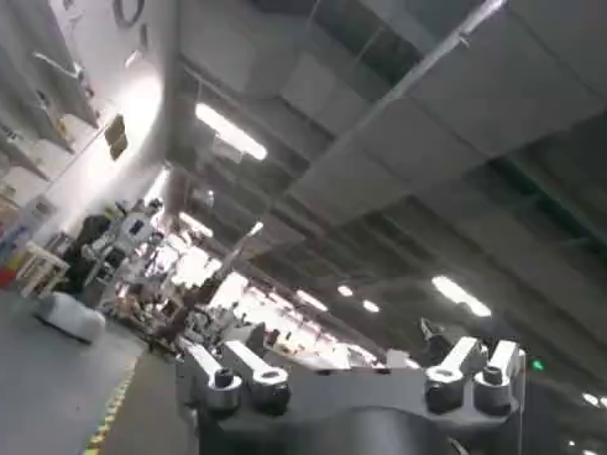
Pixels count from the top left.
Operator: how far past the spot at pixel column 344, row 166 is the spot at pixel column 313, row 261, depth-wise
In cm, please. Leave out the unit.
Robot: 391
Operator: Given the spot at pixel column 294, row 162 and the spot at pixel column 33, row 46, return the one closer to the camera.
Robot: spot at pixel column 33, row 46
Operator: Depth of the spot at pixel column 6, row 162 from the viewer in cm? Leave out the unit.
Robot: 365
